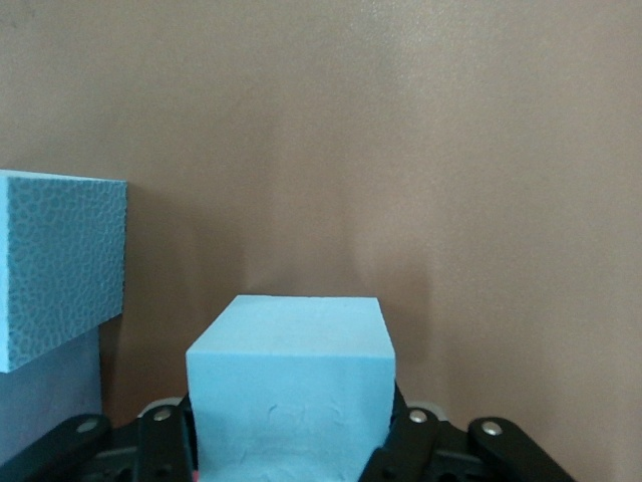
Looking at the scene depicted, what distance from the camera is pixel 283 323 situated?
0.131 meters

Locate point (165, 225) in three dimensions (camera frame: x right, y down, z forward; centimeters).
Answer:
(-6.9, -0.9, 16.9)

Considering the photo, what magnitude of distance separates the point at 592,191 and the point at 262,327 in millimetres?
138

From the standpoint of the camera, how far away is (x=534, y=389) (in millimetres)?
166

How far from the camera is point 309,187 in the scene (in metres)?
0.161

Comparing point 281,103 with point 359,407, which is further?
point 281,103

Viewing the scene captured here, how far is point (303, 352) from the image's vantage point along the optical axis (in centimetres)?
10.8

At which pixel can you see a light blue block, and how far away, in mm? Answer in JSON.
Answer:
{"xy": [292, 371], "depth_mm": 108}

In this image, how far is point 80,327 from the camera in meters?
0.147

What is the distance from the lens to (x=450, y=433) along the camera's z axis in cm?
10.5

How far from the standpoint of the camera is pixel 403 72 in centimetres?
15.3

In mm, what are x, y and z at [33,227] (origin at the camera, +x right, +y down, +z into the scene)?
(-91, -6, 120)

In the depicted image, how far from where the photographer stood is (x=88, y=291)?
0.491 ft

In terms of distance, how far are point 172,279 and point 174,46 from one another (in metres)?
0.098

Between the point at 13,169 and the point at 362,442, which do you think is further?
the point at 13,169

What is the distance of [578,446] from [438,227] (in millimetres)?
114

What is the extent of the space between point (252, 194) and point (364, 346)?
0.273 ft
